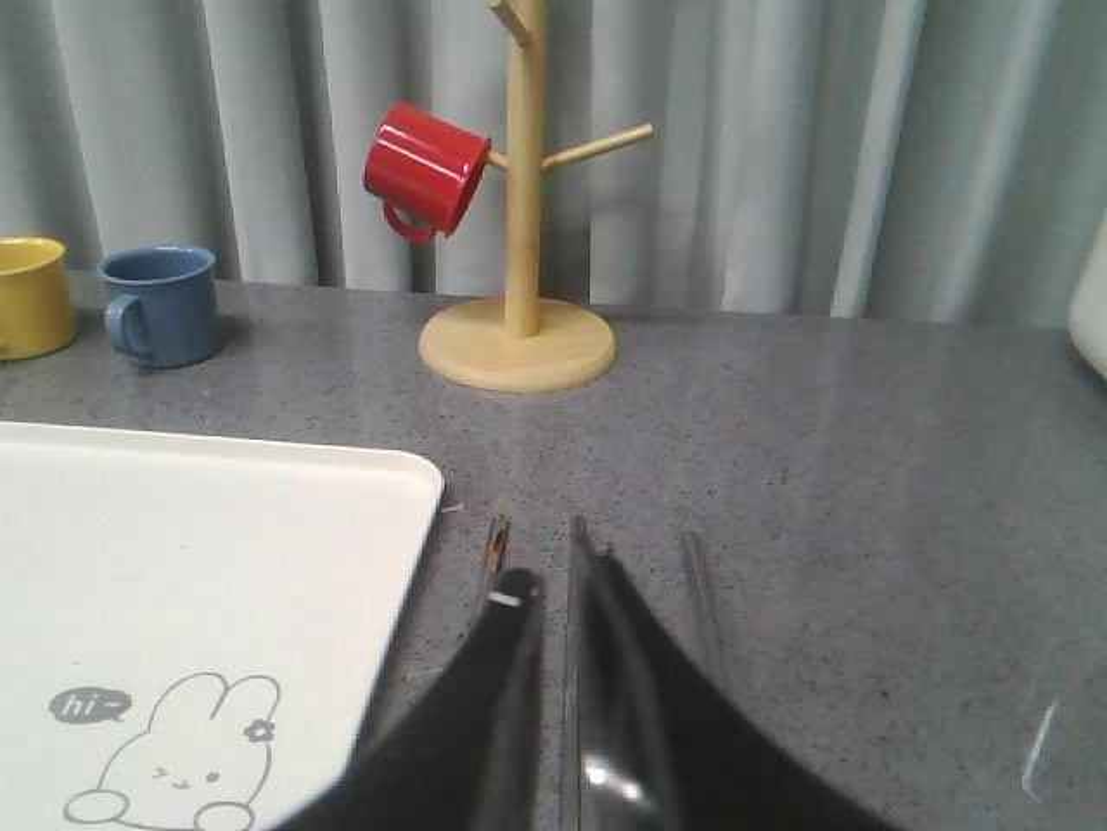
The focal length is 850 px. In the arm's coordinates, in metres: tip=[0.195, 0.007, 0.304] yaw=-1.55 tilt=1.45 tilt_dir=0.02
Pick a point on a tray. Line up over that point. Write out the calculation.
Tray: pixel (201, 589)
Spot straight below the gripper: below the image
Error right in the image ≈ -0.170 m
Error up in the image ≈ 0.224 m
Image right, in the arm's axes = (cos(yaw), sin(yaw)) = (cos(-1.55), sin(-1.55)) = (0.021, -1.000)
Image up, in the arm's axes = (-sin(yaw), cos(yaw)) = (1.000, 0.021)
Move = error right * image right + error up * image up = -0.170 * (0.021, -1.000) + 0.224 * (1.000, 0.021) = (0.220, 0.175) m
Target = tip + move = (0.195, 0.007) + (0.220, 0.175) = (0.415, 0.182) m
Distance to move = sqrt(0.220^2 + 0.175^2) = 0.281 m
Lined up already (within 0.02 m)? 0.281 >= 0.02, so no
